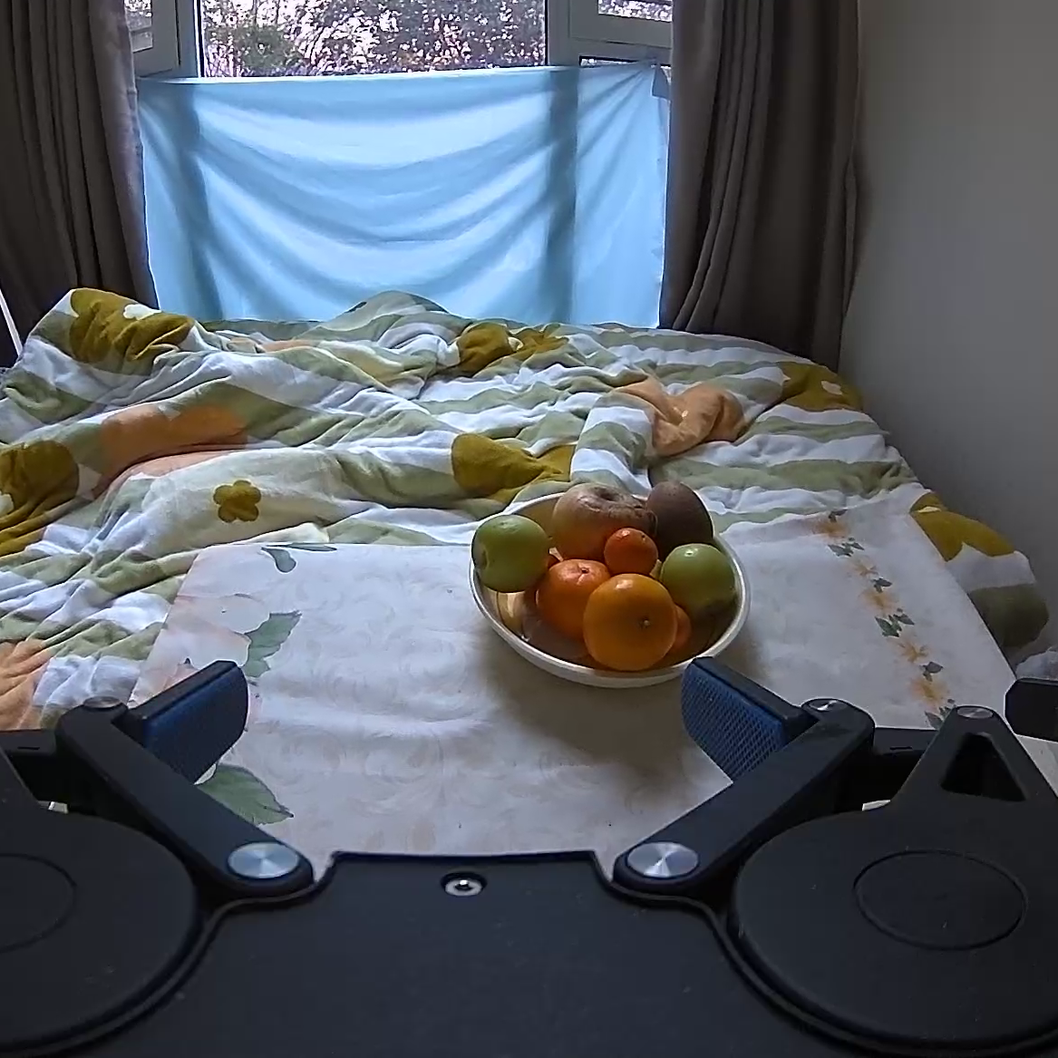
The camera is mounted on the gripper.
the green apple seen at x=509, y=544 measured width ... 5.0 cm
